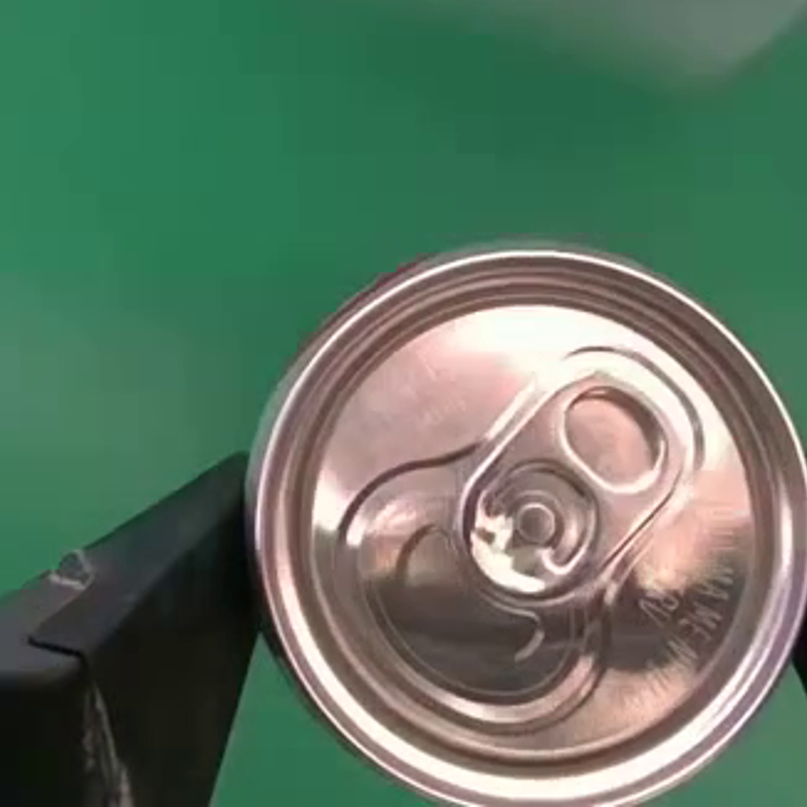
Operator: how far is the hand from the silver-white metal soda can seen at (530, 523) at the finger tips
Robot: 34 millimetres
